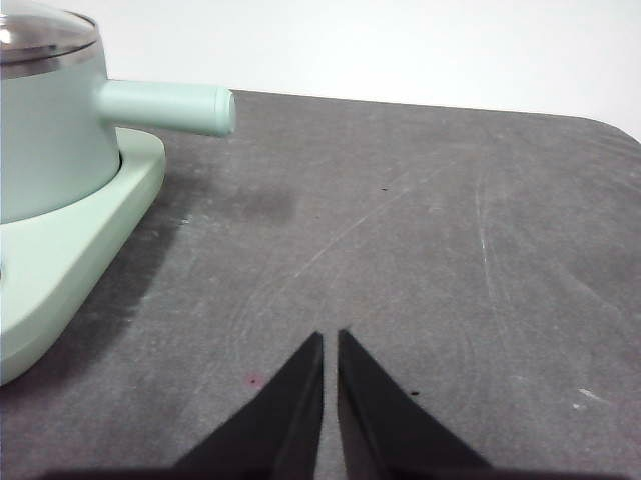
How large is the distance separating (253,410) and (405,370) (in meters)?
0.198

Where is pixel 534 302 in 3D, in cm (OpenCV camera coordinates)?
(14.8, 4.6, 32.7)

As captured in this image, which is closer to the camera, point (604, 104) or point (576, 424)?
point (576, 424)

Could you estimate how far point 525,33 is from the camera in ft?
2.117

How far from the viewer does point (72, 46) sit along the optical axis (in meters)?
0.256

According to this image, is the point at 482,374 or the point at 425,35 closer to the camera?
the point at 482,374

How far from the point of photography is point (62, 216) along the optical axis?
0.270 meters

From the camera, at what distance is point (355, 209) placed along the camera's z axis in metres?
0.415

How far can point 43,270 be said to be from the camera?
22.9 centimetres

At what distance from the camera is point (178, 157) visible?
475 mm

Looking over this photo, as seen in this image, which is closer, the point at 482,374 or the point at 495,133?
the point at 482,374

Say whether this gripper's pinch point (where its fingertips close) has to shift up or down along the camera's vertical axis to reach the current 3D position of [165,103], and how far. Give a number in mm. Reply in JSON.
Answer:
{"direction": "up", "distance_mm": 112}

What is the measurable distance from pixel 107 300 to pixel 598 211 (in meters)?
0.445

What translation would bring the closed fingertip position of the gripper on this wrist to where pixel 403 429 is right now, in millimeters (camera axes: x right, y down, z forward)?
(11, 2, -48)

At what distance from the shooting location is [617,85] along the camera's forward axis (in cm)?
68.3

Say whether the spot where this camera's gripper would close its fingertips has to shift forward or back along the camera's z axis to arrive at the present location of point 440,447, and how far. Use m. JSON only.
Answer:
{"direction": "back", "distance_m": 0.053}

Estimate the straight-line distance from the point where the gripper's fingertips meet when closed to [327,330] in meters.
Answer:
0.165

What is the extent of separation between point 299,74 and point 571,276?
48.6 centimetres

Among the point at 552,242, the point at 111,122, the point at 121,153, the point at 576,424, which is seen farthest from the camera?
the point at 552,242

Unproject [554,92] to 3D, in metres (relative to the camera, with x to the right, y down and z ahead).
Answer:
(0.342, -0.222, 0.687)

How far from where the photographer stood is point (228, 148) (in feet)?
1.658

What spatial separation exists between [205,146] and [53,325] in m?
0.315

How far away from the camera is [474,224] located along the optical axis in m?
0.410

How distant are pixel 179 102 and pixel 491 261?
0.852 feet

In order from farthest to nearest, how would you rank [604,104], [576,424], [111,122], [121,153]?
[604,104] > [121,153] > [111,122] > [576,424]

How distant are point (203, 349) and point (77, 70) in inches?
6.94

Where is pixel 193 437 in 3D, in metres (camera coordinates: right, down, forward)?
(-0.065, 0.097, 0.220)
